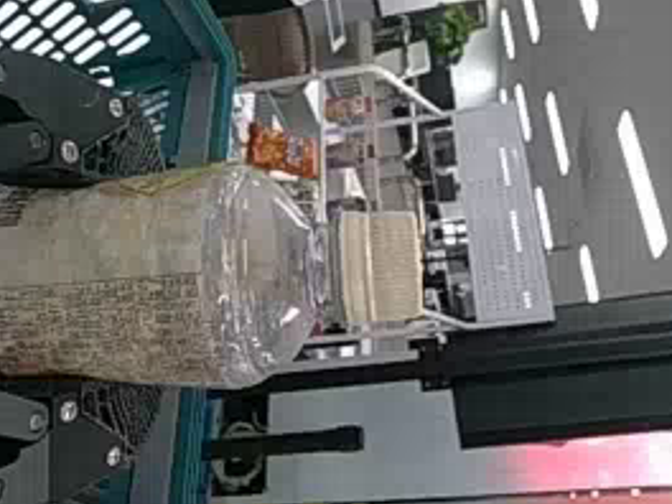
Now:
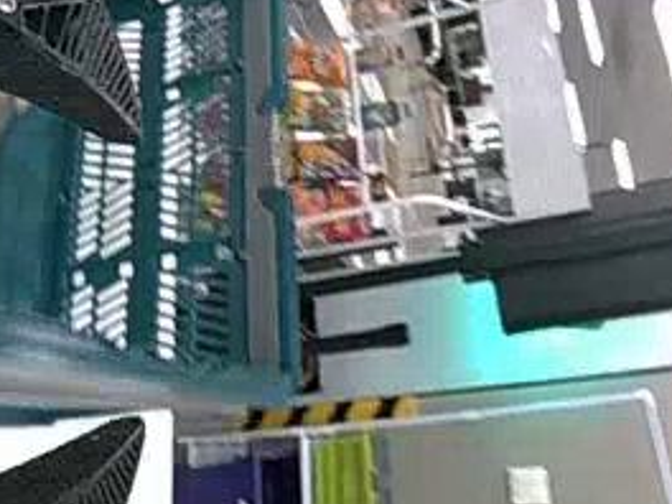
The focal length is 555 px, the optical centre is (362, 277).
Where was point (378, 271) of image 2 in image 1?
[337, 369]
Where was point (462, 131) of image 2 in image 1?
[434, 224]
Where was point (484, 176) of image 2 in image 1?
[455, 270]
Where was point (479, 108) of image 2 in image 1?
[452, 204]
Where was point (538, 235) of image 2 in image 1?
[500, 345]
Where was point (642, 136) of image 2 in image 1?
[605, 243]
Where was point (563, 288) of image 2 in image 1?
[525, 403]
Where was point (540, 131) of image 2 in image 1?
[507, 239]
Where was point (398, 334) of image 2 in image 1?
[352, 437]
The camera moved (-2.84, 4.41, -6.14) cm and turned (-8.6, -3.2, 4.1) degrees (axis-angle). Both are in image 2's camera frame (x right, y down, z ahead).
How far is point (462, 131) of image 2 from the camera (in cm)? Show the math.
Match in image 1: (434, 224)
Lens distortion: small
Corrected for the turn = (434, 224) rotated by (8.6, 3.2, -4.1) degrees = (461, 131)
Parallax in x = 461 − 462 = -1 px, too small to triangulate
Estimated depth ≈ 900.5 cm
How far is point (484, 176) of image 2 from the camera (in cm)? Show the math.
Match in image 1: (455, 270)
Lens distortion: small
Corrected for the turn = (455, 270) rotated by (8.6, 3.2, -4.1) degrees = (485, 177)
Parallax in x = 485 − 484 = 1 px, too small to triangulate
Estimated depth ≈ 877.1 cm
